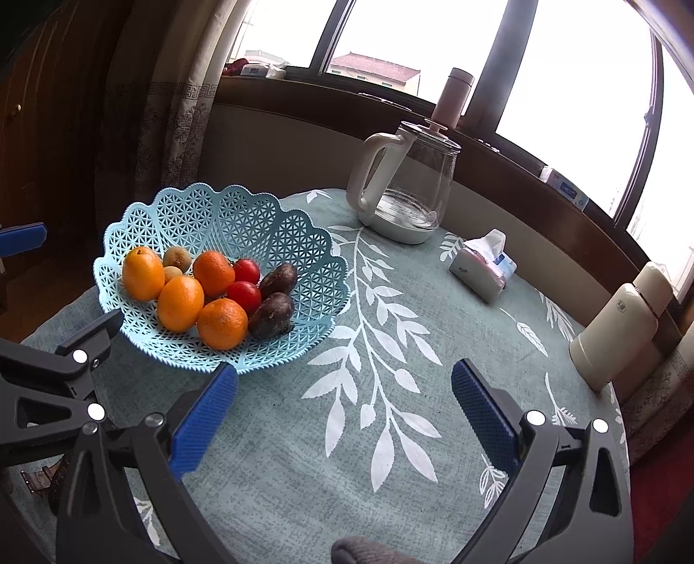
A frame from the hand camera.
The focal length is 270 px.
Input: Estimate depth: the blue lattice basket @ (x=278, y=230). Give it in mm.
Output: 278 mm
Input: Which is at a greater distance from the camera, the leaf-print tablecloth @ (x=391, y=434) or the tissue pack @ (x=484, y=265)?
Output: the tissue pack
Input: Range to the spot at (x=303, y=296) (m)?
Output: 0.247 m
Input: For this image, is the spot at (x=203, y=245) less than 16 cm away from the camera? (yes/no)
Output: no
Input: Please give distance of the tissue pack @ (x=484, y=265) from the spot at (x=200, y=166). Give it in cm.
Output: 100.8 cm
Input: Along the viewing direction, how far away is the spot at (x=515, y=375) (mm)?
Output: 269 mm
